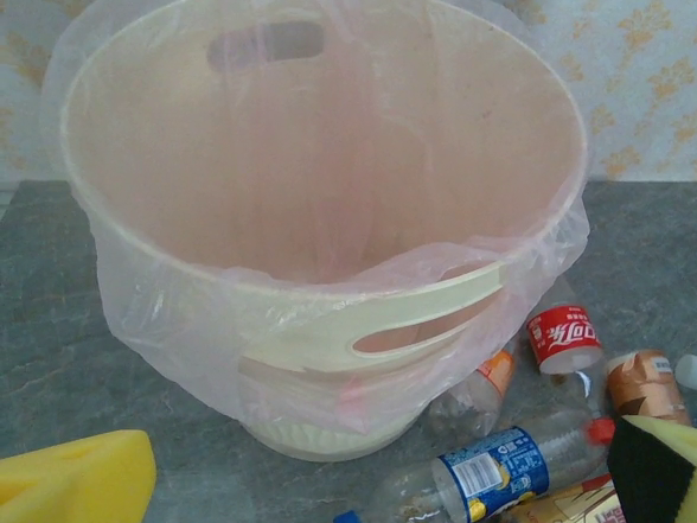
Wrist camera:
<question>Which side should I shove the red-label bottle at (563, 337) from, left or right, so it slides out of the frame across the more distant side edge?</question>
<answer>Right</answer>
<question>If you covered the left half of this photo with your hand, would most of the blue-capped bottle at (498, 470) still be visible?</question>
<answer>Yes</answer>
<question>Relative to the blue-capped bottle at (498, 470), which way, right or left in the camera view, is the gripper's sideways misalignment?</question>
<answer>Left</answer>
